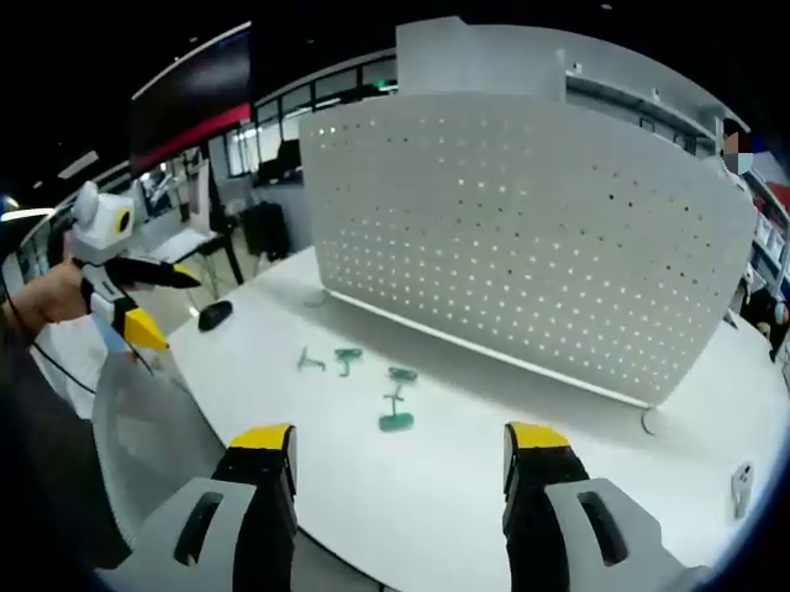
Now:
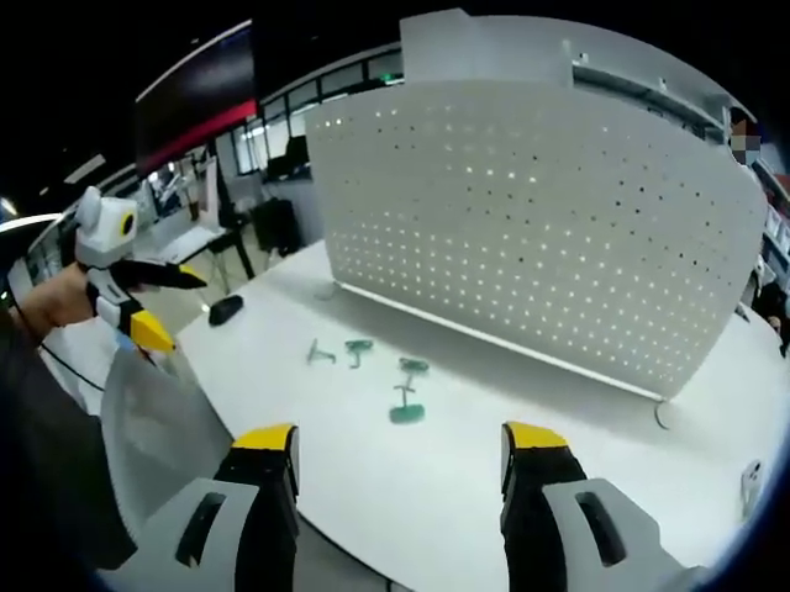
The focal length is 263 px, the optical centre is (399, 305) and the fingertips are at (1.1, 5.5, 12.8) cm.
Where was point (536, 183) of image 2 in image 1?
[526, 196]
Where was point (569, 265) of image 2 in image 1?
[557, 277]
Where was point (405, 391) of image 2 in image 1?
[394, 400]
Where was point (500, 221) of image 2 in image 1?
[490, 233]
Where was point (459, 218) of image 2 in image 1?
[450, 230]
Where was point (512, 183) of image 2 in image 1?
[503, 196]
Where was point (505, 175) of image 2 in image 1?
[496, 188]
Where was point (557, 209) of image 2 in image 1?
[546, 222]
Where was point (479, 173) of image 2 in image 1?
[470, 185]
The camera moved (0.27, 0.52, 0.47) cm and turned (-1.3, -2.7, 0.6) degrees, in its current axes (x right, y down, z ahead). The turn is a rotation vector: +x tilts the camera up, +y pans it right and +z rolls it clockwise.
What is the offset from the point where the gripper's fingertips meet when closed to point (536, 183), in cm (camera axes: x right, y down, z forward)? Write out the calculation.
Same point in image 1: (526, 196)
Lens distortion: too large to triangulate
Depth ≈ 23.8 cm
Right of the camera ≈ 15.0 cm
Down from the camera ≈ -13.5 cm
Offset = (right, down, depth) − fingertips = (15.0, -13.5, 23.8) − (1.1, 5.5, 12.8) = (13.9, -19.0, 11.0) cm
Would the fingertips close on that exact spot? no
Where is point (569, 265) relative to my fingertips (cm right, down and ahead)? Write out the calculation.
Same point in image 1: (557, 277)
Lens distortion: too large to triangulate
Depth ≈ 26.6 cm
Right of the camera ≈ 20.5 cm
Down from the camera ≈ -4.8 cm
Offset = (right, down, depth) − fingertips = (20.5, -4.8, 26.6) − (1.1, 5.5, 12.8) = (19.4, -10.3, 13.8) cm
Would the fingertips close on that exact spot? no
